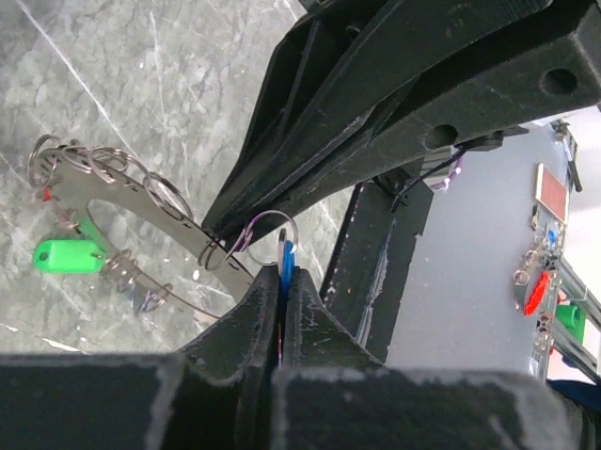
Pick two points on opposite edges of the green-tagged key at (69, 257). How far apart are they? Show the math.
Actual size ≈ 2.3 cm
Opposite edges: (69, 239), (69, 273)
Size in the image = 273 − 239 = 34 px
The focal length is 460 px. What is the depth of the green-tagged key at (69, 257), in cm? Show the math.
Distance from the camera = focal length × actual size / size in the image = 460 × 2.3 / 34 = 31.1 cm
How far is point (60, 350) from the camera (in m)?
0.311
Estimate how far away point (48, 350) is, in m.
0.307
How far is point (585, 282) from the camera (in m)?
0.974
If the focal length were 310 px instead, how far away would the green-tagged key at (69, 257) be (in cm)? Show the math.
Distance from the camera = focal length × actual size / size in the image = 310 × 2.3 / 34 = 21.0 cm
